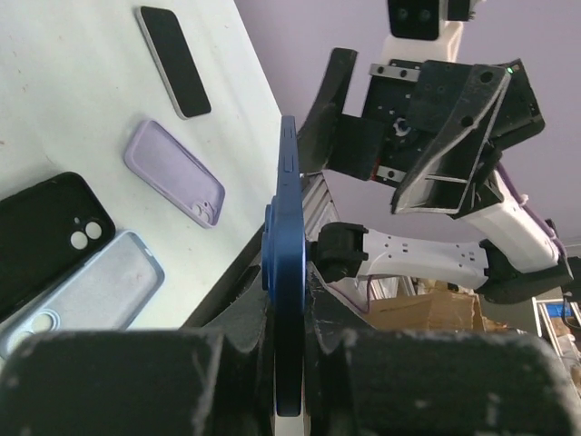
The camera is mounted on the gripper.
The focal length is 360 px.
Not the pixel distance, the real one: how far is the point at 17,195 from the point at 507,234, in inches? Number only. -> 20.6
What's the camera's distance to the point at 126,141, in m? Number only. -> 0.399
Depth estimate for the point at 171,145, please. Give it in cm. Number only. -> 45.2
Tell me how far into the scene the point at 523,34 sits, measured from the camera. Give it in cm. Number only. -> 61.3
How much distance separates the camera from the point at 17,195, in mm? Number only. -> 288
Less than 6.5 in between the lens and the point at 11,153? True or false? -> false
